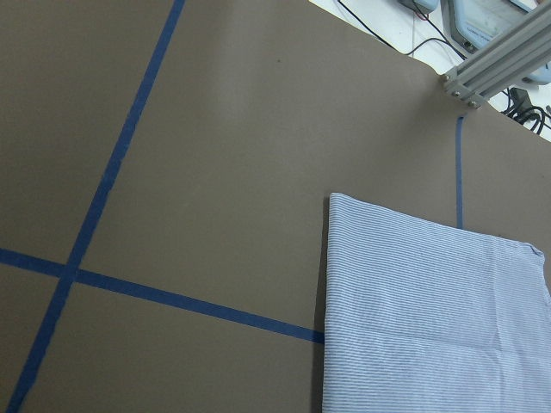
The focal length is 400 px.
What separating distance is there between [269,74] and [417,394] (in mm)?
362

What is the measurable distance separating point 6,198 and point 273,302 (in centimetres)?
22.3

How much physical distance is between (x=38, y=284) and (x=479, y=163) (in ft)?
1.77

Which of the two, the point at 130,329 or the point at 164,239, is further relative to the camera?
the point at 164,239

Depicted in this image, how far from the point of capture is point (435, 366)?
0.40 metres

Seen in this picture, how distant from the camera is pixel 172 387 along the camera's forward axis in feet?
0.98

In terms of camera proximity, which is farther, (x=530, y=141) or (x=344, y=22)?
(x=530, y=141)

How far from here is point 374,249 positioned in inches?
16.47

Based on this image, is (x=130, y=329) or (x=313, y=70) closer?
(x=130, y=329)

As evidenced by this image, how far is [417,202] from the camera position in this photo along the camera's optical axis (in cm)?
47.6

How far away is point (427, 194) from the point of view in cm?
48.9

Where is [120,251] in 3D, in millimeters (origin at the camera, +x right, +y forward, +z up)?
(-121, 313, -33)

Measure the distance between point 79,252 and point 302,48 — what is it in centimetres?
33.5

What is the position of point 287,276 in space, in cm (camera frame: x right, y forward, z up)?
(1.1, 37.0, -6.3)

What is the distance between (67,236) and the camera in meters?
0.30

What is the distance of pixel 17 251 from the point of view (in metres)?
0.28

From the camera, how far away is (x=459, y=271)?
0.47 m

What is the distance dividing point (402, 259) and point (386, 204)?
6.5cm

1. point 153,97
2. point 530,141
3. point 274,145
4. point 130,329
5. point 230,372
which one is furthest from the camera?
point 530,141

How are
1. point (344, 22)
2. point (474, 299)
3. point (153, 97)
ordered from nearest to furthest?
point (153, 97) < point (474, 299) < point (344, 22)

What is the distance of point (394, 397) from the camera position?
37.7 centimetres

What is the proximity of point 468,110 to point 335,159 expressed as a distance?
27.5cm

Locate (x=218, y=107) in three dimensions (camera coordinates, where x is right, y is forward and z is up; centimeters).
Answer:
(-5.7, 39.5, 10.0)
